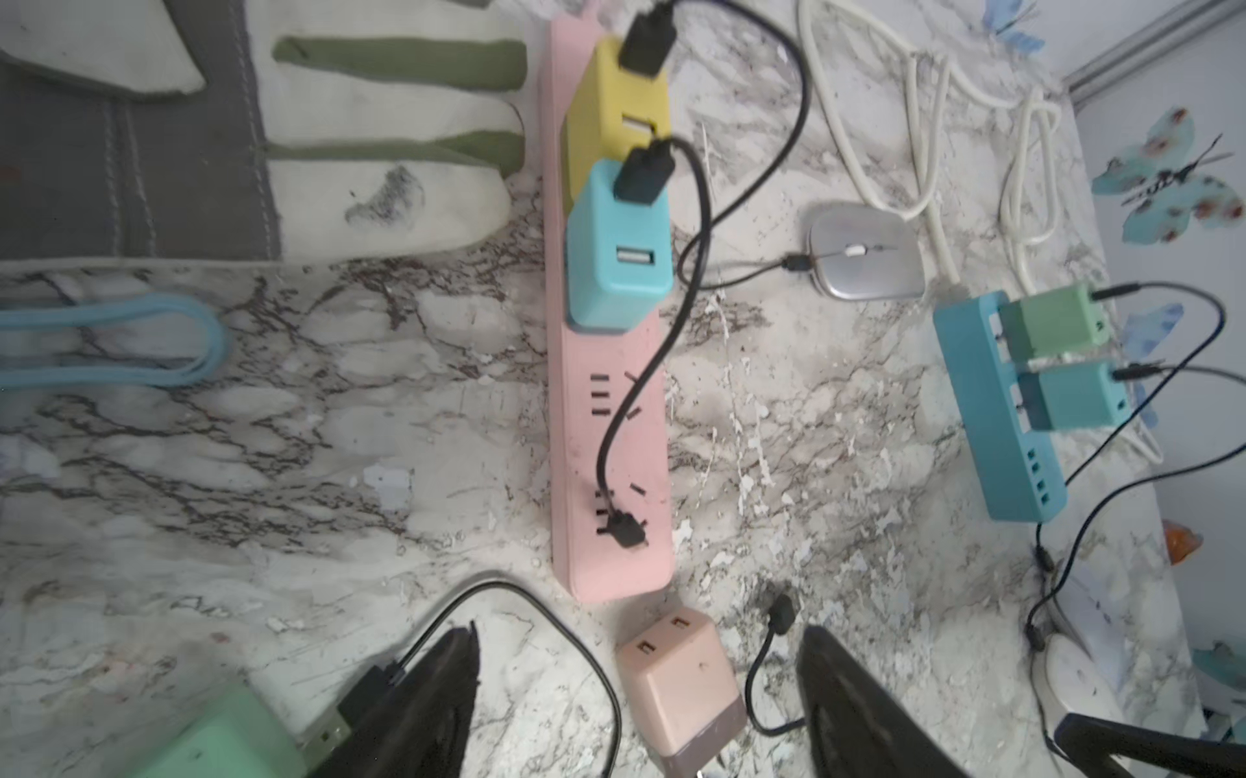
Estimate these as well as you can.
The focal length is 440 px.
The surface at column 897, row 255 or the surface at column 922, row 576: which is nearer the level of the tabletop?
The surface at column 922, row 576
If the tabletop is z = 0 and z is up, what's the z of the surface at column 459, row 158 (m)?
About 0.016 metres
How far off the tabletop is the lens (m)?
About 0.182 metres
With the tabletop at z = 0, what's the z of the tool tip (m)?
About 0.090 metres
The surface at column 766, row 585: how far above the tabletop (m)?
About 0.000 metres
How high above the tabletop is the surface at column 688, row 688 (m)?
About 0.025 metres
